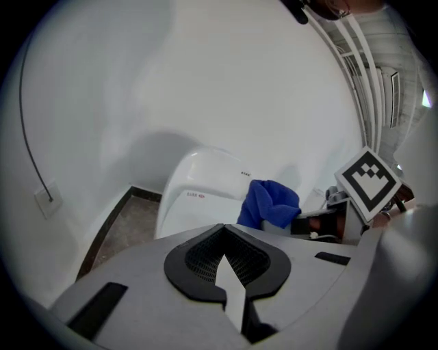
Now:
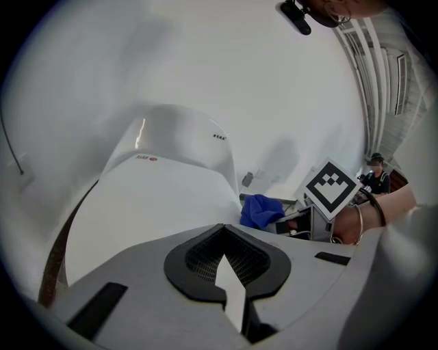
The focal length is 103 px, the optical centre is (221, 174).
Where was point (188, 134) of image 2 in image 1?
[224, 172]
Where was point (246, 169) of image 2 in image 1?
hidden
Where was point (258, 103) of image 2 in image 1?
[270, 136]
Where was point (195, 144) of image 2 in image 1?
[228, 180]
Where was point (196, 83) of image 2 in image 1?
[221, 118]
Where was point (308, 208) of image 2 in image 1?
on the gripper
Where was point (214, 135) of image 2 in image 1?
[242, 172]
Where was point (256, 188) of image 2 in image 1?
hidden
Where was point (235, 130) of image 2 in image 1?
[250, 159]
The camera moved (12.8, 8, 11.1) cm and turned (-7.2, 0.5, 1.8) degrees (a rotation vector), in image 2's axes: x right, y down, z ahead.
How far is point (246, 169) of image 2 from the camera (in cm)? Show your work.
Same point in image 1: hidden, so can't triangulate
Depth: about 90.6 cm
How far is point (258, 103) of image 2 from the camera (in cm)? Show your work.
Same point in image 1: (270, 136)
Lens distortion: too large to triangulate
Depth: about 61.8 cm
